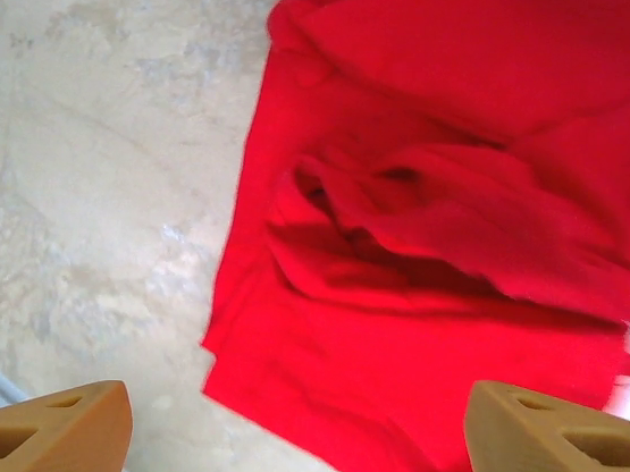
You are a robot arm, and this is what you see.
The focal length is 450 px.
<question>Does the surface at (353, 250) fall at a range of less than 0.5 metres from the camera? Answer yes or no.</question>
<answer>yes</answer>
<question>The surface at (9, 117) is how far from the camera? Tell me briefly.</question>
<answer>Roughly 0.313 metres from the viewpoint.</answer>
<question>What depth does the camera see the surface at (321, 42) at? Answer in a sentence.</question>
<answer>It's 0.210 metres away.</answer>
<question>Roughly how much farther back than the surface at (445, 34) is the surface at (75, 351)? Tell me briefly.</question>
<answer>By about 0.099 metres.</answer>
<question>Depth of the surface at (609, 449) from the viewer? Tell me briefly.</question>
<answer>Looks like 0.074 metres.</answer>
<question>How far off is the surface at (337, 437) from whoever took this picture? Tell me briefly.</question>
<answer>Close to 0.237 metres.</answer>
